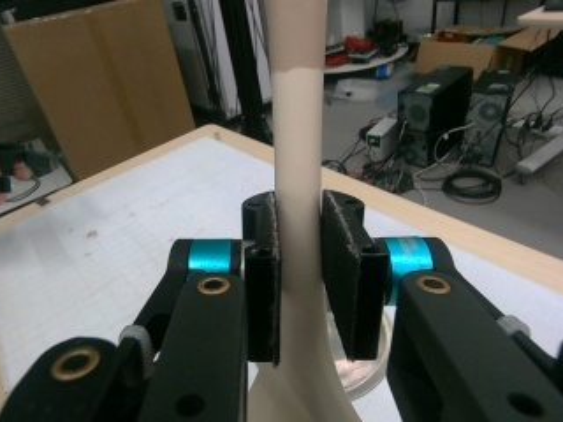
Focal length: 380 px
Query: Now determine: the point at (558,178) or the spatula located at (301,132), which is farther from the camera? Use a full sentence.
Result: Of the point at (558,178) and the spatula located at (301,132), the more distant from the viewpoint is the point at (558,178).
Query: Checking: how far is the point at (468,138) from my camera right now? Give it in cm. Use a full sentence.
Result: From the lens, the point at (468,138) is about 171.5 centimetres away.
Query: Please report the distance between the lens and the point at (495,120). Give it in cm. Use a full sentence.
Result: From the viewpoint of this photo, the point at (495,120) is 164.2 centimetres away.
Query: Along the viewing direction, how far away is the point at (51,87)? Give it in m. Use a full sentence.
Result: Looking through the camera, the point at (51,87) is about 1.780 metres away.
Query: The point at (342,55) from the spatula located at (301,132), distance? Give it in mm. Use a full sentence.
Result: Between the point at (342,55) and the spatula located at (301,132), the distance is 3073 millimetres.
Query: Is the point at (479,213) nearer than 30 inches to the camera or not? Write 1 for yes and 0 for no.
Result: 0
